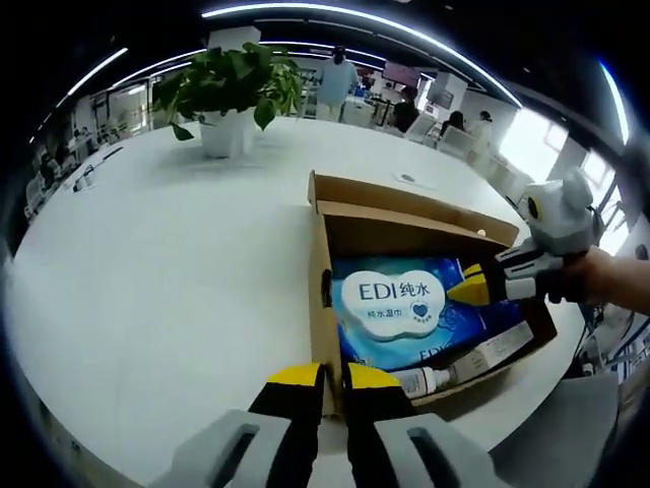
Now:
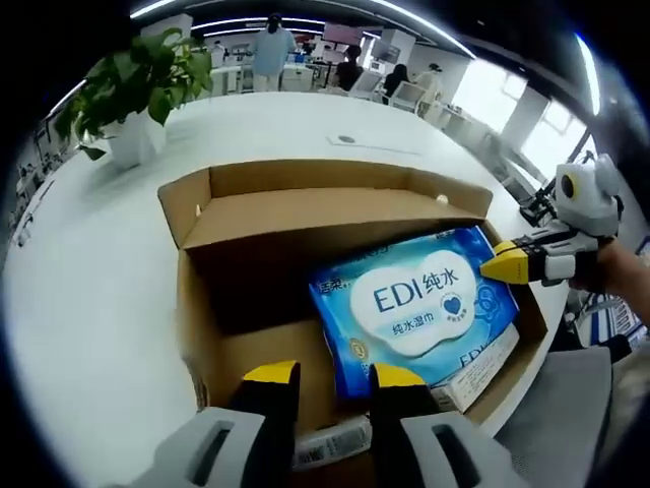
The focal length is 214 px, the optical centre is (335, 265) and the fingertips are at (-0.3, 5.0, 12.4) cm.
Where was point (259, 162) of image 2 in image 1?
[350, 180]
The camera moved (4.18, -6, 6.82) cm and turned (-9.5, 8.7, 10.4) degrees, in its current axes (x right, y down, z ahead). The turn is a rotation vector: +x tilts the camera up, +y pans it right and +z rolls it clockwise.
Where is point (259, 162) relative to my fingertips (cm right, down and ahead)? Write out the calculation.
Same point in image 1: (350, 180)
Lens distortion: too large to triangulate
Depth ≈ 22.1 cm
Right of the camera ≈ -9.0 cm
Down from the camera ≈ -12.2 cm
Offset = (right, down, depth) − fingertips = (-9.0, -12.2, 22.1) − (-0.3, 5.0, 12.4) = (-8.7, -17.2, 9.7) cm
Between the fingers? no
